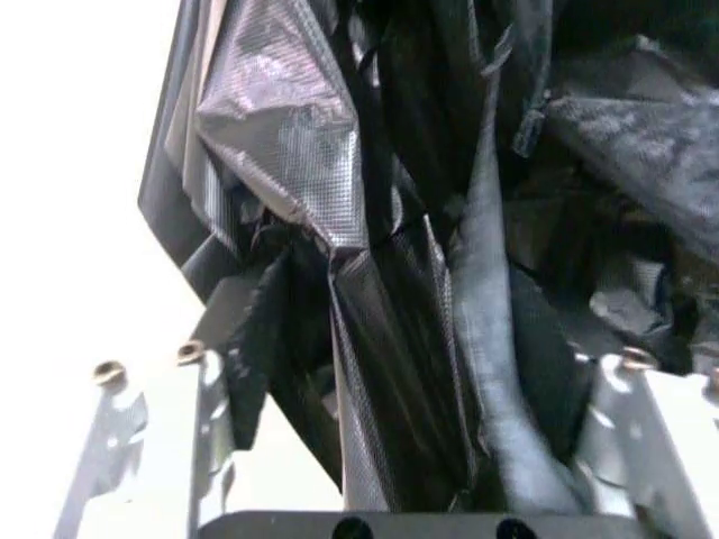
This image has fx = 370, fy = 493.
The actual distance between the spot at pixel column 17, row 94 and the spot at pixel column 143, row 131 is close to 6.1 centimeters.
Seen from the camera, the spot at pixel column 119, row 28 lies at a depth of 21.1 centimeters.
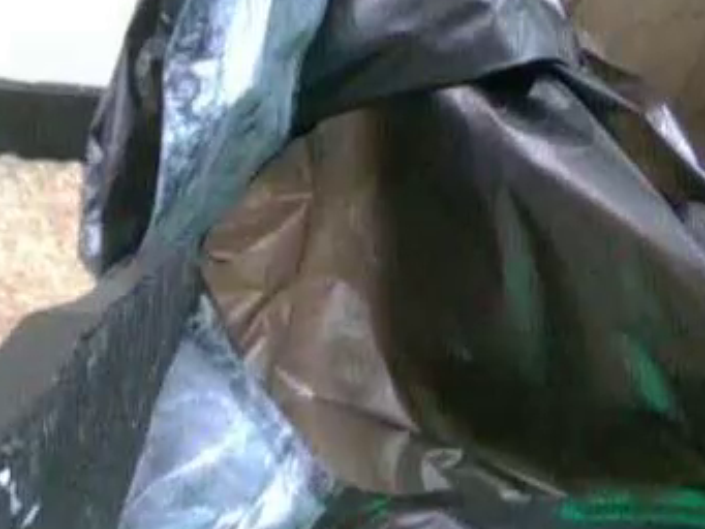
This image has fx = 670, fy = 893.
The actual distance between the spot at pixel column 476, row 364 and the spot at pixel column 526, row 468 is close to 2.0 centimeters.
Seen from the camera, the spot at pixel column 25, row 511 lies at a depth of 6.6 centimeters.
